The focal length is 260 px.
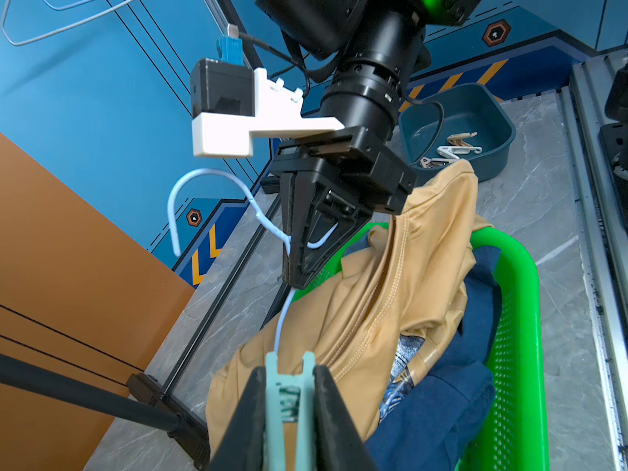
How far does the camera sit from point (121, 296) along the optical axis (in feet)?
1.76

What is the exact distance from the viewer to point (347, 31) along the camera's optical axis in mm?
177

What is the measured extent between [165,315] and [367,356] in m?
0.56

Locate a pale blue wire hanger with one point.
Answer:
(259, 213)

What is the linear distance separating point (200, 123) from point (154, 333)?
62.0cm

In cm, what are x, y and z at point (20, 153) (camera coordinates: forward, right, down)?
(40.4, -49.8, -13.0)

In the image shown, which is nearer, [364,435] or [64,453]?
[364,435]

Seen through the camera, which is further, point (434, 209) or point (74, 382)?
point (74, 382)

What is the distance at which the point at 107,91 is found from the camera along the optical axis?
0.51 metres

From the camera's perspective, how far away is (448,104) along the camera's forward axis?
0.62 m

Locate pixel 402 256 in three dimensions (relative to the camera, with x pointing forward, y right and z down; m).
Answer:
(0.255, 0.081, 0.018)

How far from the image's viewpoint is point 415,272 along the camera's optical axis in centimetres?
26.5

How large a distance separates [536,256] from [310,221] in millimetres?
360

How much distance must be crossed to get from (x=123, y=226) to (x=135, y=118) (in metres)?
0.23

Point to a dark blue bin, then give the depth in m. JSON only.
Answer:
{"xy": [494, 122], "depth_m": 0.522}

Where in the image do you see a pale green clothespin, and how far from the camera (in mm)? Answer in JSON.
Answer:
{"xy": [290, 402], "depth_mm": 94}

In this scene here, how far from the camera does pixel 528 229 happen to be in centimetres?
40.8

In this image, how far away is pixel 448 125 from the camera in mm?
631

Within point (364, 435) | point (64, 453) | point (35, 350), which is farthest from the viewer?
point (64, 453)

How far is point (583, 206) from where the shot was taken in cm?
40.1
